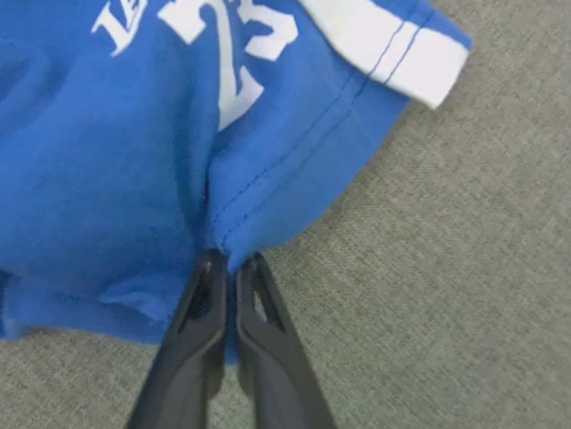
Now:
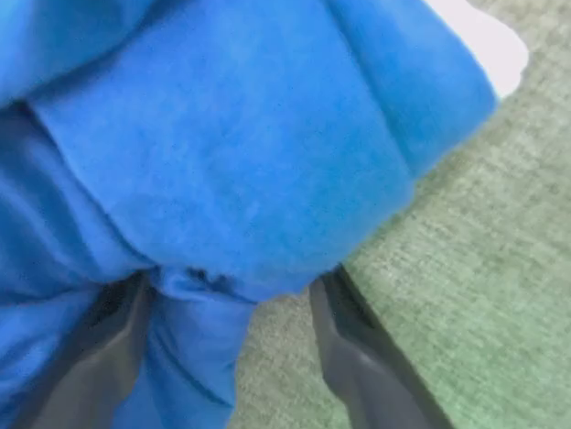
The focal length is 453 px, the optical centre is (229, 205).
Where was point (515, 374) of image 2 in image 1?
out of view
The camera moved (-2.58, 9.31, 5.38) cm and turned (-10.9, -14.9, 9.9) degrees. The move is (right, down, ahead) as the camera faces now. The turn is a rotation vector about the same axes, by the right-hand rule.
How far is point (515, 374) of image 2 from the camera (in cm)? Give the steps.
Match in image 1: out of view, so can't triangulate
Estimated depth ≈ 8.7 cm
